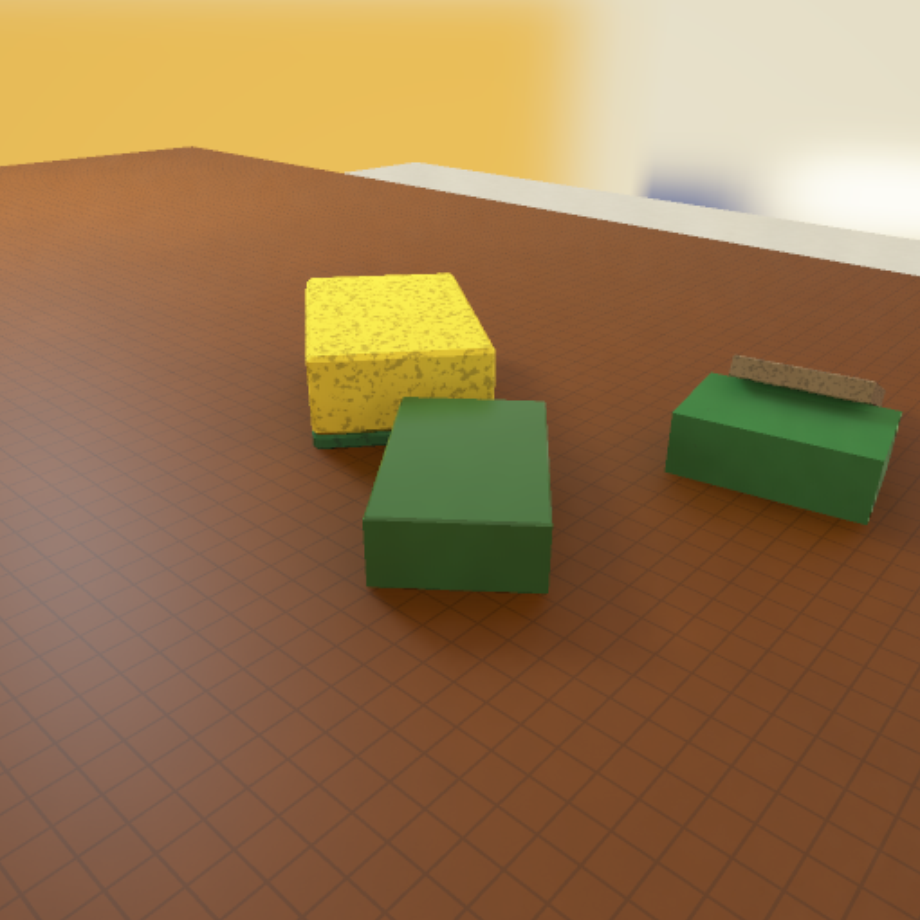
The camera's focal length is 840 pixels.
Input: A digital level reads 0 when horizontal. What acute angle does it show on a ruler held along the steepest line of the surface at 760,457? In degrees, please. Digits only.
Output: 90
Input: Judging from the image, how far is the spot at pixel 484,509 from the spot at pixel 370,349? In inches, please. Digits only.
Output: 4
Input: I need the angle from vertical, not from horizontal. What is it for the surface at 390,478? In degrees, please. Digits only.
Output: 90
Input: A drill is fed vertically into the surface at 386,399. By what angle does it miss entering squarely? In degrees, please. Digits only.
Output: 90
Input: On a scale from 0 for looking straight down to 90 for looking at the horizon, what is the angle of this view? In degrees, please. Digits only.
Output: 62
